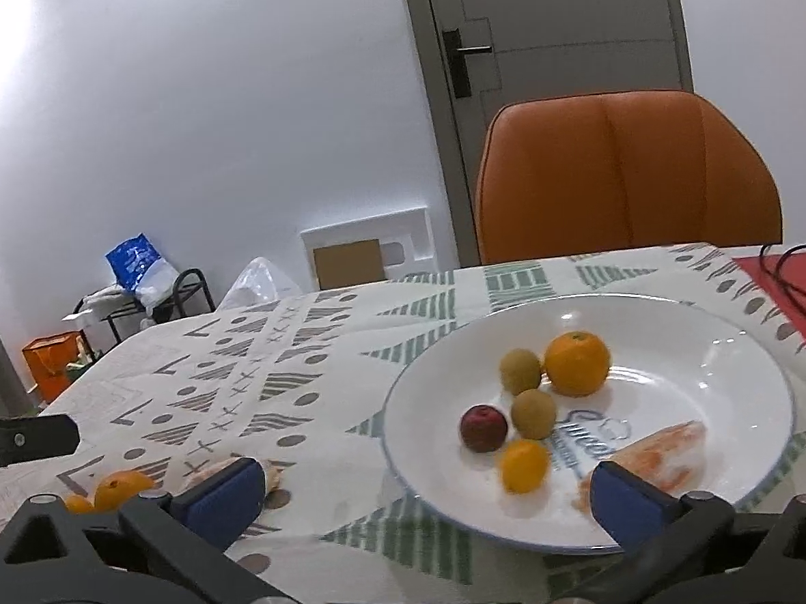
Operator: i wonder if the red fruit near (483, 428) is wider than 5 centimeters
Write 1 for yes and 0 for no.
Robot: 0
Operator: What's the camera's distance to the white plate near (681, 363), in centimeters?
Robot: about 26.8 centimeters
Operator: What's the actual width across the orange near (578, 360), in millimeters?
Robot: about 38 millimeters
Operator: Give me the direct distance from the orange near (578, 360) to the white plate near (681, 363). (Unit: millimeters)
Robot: about 63 millimeters
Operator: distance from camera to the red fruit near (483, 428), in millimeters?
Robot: about 255 millimeters
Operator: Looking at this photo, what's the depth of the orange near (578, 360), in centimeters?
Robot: about 27.2 centimeters
